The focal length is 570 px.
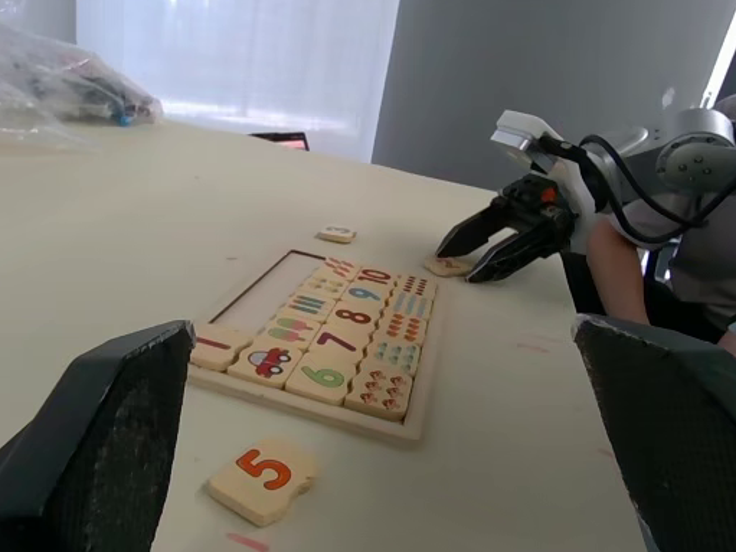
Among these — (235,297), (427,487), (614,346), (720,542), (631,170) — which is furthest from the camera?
(631,170)

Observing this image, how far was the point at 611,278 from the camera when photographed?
869mm

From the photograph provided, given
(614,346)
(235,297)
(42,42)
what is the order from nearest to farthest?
(614,346) < (235,297) < (42,42)

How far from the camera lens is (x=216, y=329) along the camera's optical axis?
29.7 centimetres

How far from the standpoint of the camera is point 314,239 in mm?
488

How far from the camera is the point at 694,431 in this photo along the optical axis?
0.073 m

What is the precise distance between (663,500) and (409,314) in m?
0.287

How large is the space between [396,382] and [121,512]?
226 mm

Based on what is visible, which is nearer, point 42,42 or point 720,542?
point 720,542

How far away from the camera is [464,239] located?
0.499m

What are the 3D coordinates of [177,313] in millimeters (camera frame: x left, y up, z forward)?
(109, -21, 318)

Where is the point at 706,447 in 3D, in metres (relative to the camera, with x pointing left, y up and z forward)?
(-0.041, -0.021, 0.071)

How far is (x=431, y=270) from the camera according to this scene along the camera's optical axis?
46.8cm

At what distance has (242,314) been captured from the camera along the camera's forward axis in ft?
1.089

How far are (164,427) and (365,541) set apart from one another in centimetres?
13.3

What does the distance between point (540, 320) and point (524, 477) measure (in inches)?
7.37

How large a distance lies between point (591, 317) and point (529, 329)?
0.980 ft

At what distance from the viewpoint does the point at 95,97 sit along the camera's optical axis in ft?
2.506

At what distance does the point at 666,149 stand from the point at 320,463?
0.362 metres

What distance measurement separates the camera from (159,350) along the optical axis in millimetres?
81

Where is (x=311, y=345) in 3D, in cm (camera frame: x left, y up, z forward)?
(3.0, -3.7, 30.3)

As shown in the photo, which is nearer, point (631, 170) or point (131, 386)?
point (131, 386)

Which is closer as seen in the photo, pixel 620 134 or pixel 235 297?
pixel 235 297
